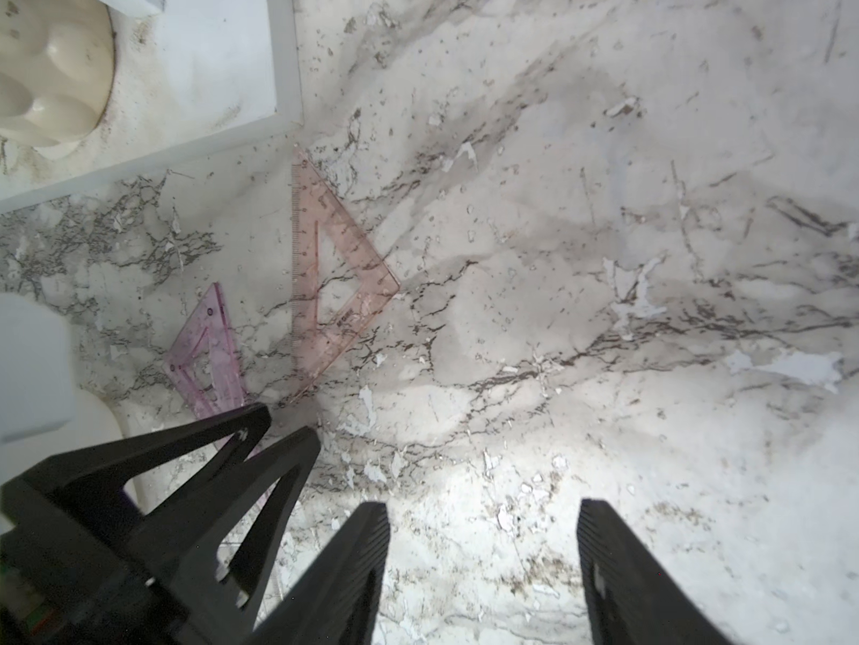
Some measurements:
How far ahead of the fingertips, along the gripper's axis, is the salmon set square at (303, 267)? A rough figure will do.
11 cm
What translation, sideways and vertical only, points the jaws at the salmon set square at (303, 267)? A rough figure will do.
9 cm left; 3 cm up
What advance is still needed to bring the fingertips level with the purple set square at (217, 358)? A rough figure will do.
11 cm
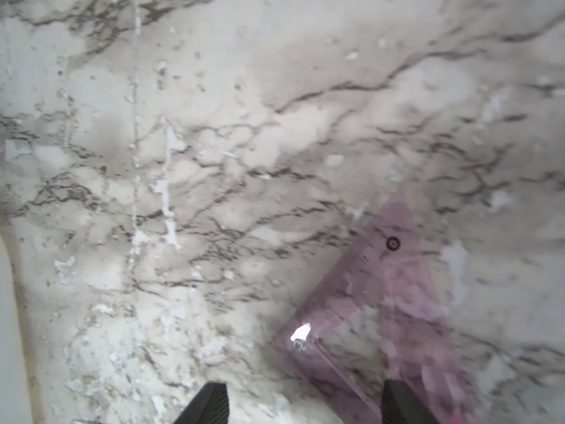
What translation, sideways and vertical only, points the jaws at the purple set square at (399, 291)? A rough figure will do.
3 cm right; 3 cm up
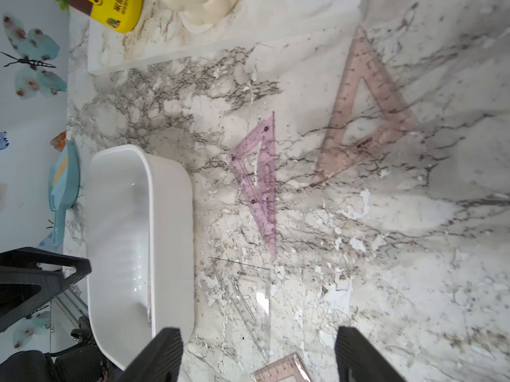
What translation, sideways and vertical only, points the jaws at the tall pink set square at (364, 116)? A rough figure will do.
8 cm right; 6 cm up
